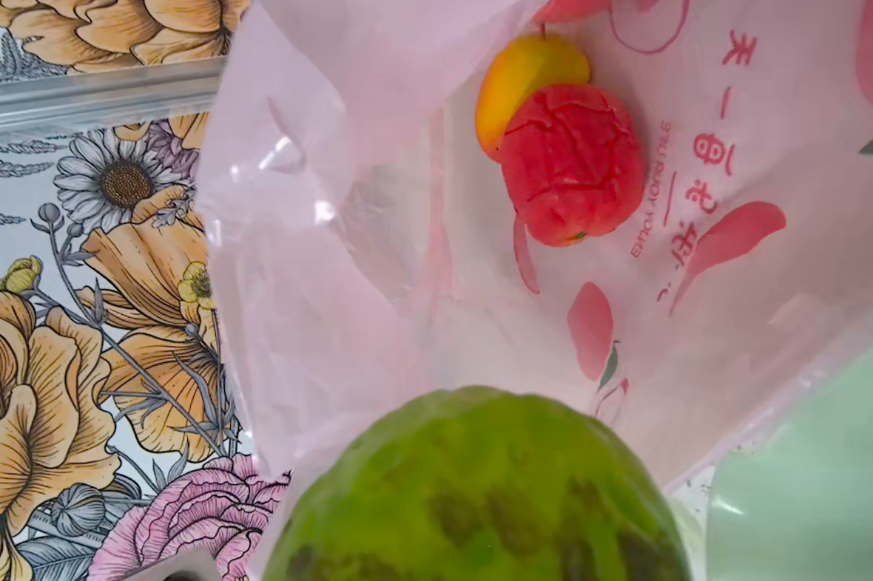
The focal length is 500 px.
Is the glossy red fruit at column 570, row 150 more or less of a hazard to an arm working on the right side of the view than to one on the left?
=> More
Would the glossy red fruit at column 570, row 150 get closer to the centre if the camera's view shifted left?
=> No
